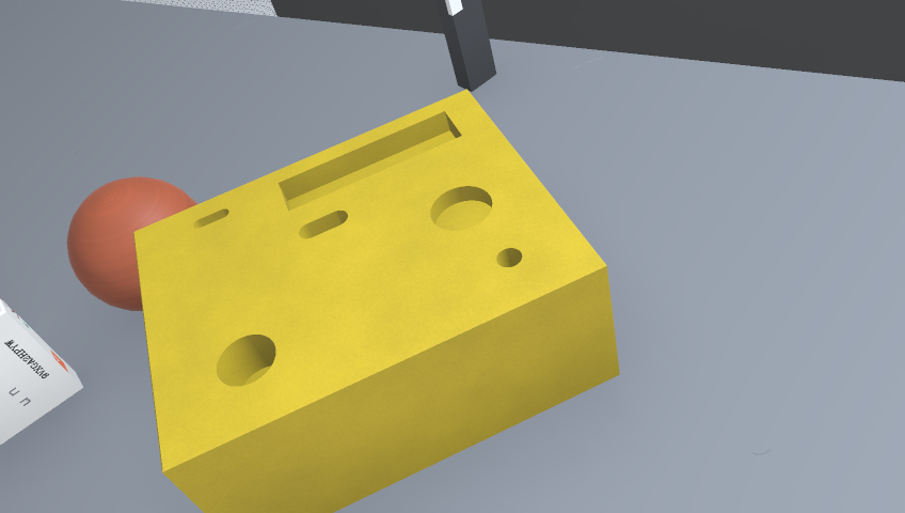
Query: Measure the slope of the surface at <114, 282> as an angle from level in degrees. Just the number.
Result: 77
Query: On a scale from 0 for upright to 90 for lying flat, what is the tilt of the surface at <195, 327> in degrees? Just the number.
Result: 90
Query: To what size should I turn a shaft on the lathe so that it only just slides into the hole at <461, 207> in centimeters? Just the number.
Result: 2
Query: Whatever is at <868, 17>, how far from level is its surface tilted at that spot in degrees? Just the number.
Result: 90
